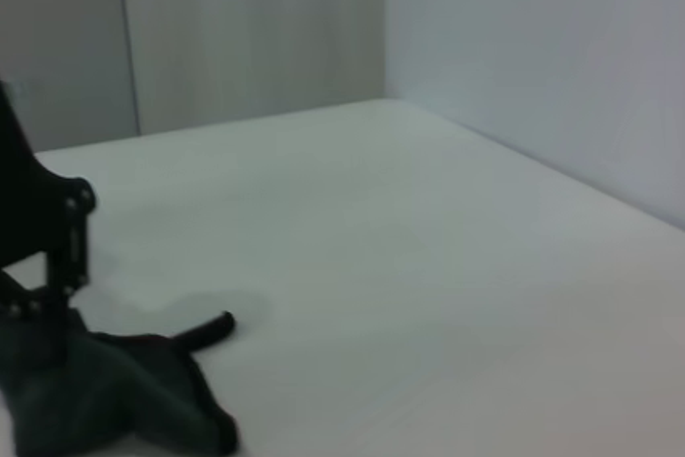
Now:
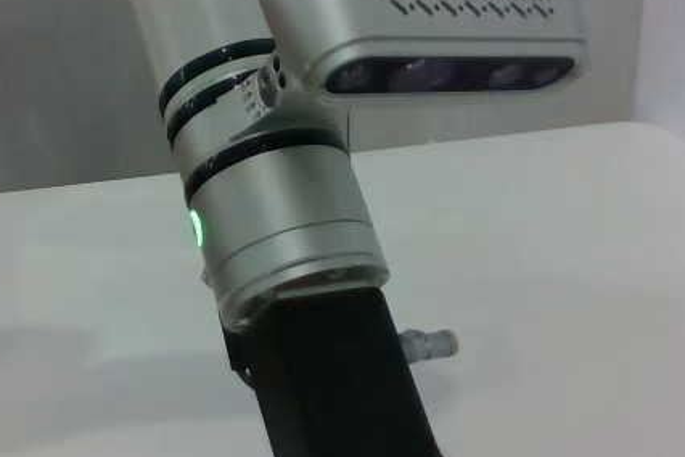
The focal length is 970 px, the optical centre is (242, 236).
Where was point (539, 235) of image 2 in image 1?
[301, 197]
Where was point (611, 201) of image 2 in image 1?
[364, 165]
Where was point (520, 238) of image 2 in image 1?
[284, 201]
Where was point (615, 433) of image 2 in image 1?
[367, 354]
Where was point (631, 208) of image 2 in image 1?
[380, 169]
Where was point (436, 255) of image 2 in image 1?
[209, 220]
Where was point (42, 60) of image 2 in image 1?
out of view
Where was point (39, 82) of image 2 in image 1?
out of view
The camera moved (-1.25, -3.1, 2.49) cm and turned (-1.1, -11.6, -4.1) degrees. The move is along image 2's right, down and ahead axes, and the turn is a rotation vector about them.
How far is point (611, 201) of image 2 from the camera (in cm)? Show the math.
Same point in image 1: (364, 165)
Lens distortion: small
Corrected for the turn = (364, 165) rotated by (1.1, 11.6, 4.1) degrees = (578, 159)
Shift in y = 159 - 201 = -42 px
Pixels from centre = 159 - 236 = -77 px
Depth = (focal length * move down - pixels from centre * move ahead) / shift = (970 * (-3.1) - (-77) * 2.49) / (-42) = (-3007 - (-191.73)) / (-42) = -2815.27 / (-42) = 67.0 cm
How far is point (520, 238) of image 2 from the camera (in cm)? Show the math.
Same point in image 1: (284, 201)
Lens distortion: small
Corrected for the turn = (284, 201) rotated by (1.1, 11.6, 4.1) degrees = (488, 191)
Shift in y = 191 - 238 = -47 px
Pixels from centre = 191 - 236 = -45 px
Depth = (focal length * move down - pixels from centre * move ahead) / shift = (970 * (-3.1) - (-45) * 2.49) / (-47) = (-3007 - (-112.05)) / (-47) = -2894.95 / (-47) = 61.6 cm
